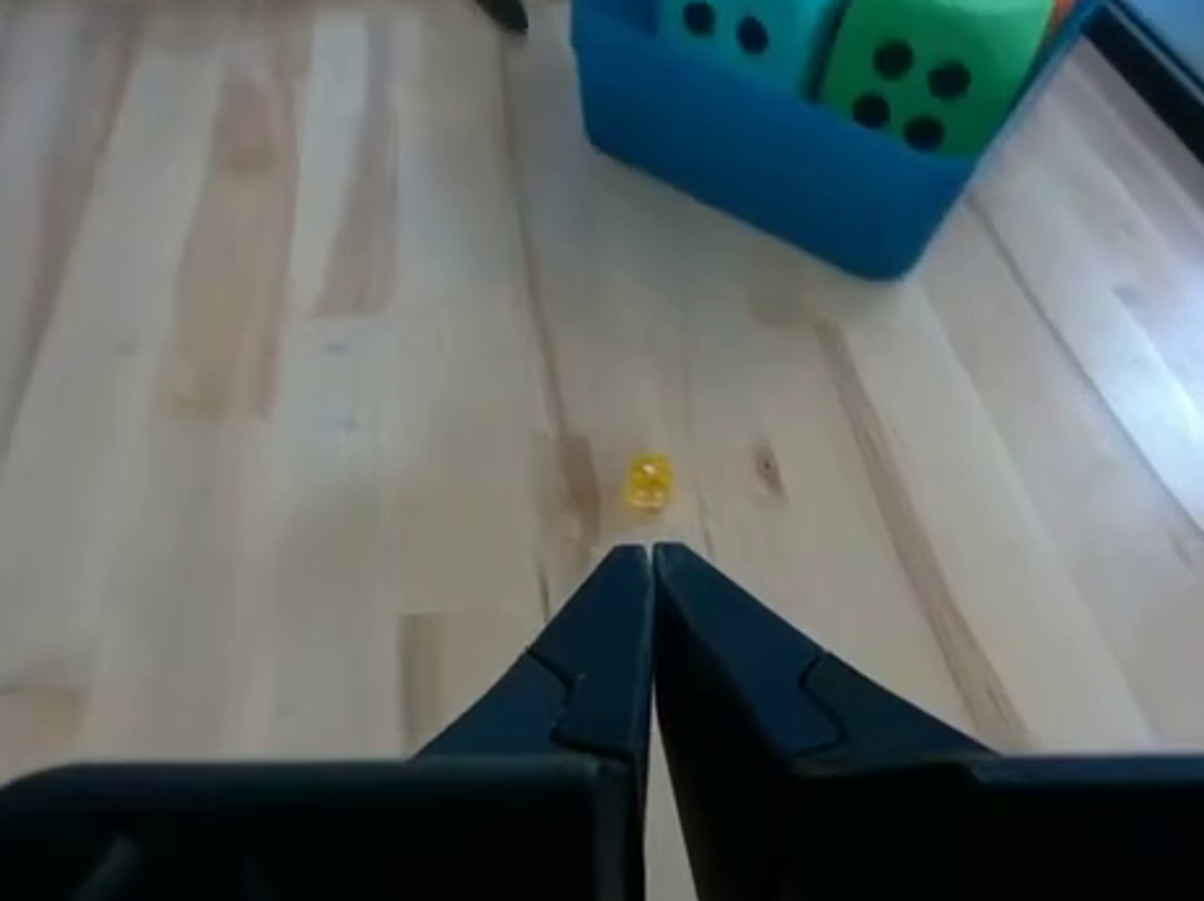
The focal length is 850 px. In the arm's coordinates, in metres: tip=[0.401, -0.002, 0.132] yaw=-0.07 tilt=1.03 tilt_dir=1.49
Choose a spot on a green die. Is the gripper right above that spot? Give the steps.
Green die: pixel (930, 50)
Where the gripper would land: (621, 854)
Offset right in the picture ~ 0.133 m
Offset up in the picture ~ 0.292 m
Picture right, in the arm's axes = (cos(yaw), sin(yaw)) = (cos(-0.07), sin(-0.07)) = (0.998, -0.070)
Picture up, in the arm's axes = (-sin(yaw), cos(yaw)) = (0.070, 0.998)
Move = offset right * picture right + offset up * picture up = 0.133 * (0.998, -0.070) + 0.292 * (0.070, 0.998) = (0.153, 0.282) m
Target = tip + move = (0.401, -0.002) + (0.153, 0.282) = (0.554, 0.280) m
Length of the move = sqrt(0.153**2 + 0.282**2) = 0.321 m
Lined up (within 0.02 m)? 0.321 >= 0.02, so no
